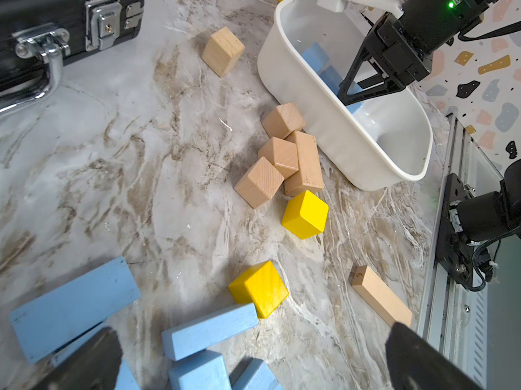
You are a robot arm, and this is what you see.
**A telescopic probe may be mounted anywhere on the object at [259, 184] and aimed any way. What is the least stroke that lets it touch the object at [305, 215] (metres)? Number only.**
0.022

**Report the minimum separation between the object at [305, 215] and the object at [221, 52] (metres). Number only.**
0.145

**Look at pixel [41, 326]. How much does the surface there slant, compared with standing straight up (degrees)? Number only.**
88

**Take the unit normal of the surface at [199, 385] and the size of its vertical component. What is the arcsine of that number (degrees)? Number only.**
88

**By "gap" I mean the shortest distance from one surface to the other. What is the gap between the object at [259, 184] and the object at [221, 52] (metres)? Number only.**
0.106

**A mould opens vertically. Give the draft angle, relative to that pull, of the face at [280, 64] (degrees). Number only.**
8

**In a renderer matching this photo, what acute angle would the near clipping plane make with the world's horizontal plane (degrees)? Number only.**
38

